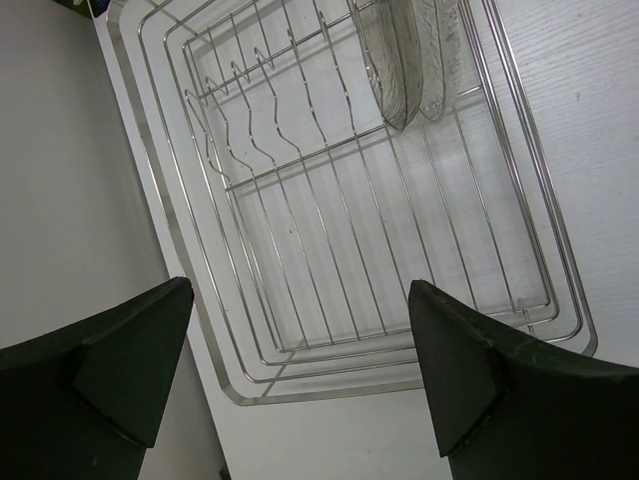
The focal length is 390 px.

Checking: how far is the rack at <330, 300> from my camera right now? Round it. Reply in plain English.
Looking through the camera, the rack at <330, 300> is about 43 centimetres away.
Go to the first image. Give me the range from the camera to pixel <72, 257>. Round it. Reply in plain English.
The distance from the camera to pixel <72, 257> comes out to 46 centimetres.
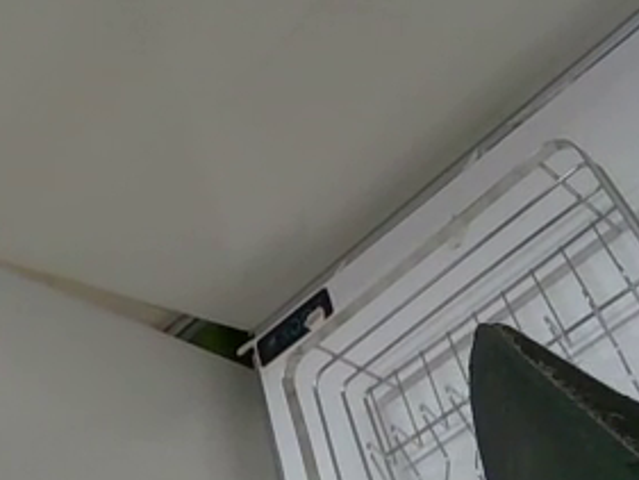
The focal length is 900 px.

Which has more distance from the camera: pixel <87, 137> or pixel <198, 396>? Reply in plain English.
Between pixel <198, 396> and pixel <87, 137>, the greater distance from the camera belongs to pixel <198, 396>.
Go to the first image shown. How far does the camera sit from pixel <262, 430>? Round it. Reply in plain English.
From where the picture was taken, pixel <262, 430> is about 50 centimetres away.
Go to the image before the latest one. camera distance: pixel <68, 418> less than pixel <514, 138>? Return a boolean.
true
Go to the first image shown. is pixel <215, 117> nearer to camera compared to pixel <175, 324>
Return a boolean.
false
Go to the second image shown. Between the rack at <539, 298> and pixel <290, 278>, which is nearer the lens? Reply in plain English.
Of pixel <290, 278> and the rack at <539, 298>, the shallower in depth is the rack at <539, 298>.
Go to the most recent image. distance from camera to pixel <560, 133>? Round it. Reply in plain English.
Pixel <560, 133> sits 77 centimetres from the camera.
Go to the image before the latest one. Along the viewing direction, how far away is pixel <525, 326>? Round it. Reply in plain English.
The picture puts pixel <525, 326> at a depth of 36 centimetres.
